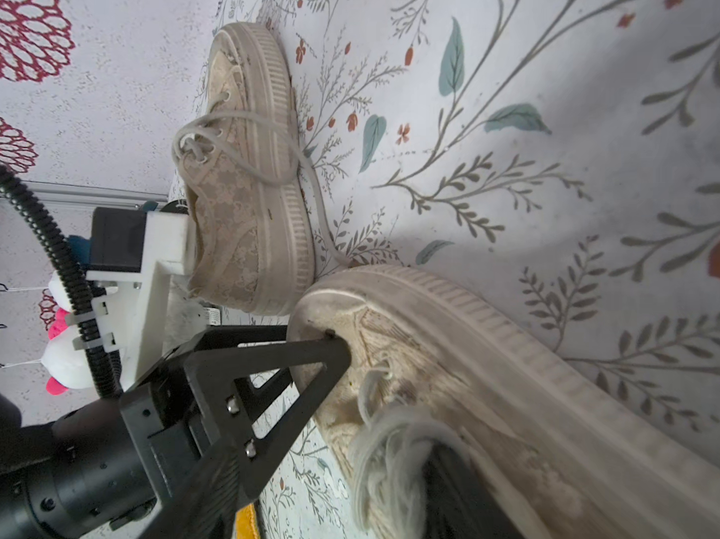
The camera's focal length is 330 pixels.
If something struck the beige sneaker at (236,151) on its left as seen in the photo, would the beige sneaker at (236,151) move toward the middle or the edge of the frame?
=> the middle
Using top-left origin pixel coordinates, which of the shoe at (419,320) or the beige sneaker at (236,151) has the minimum vertical coordinate?
=> the beige sneaker
If I poke the left side of the shoe at (419,320), as seen in the image, does it move closer to the beige sneaker at (236,151)?
=> no
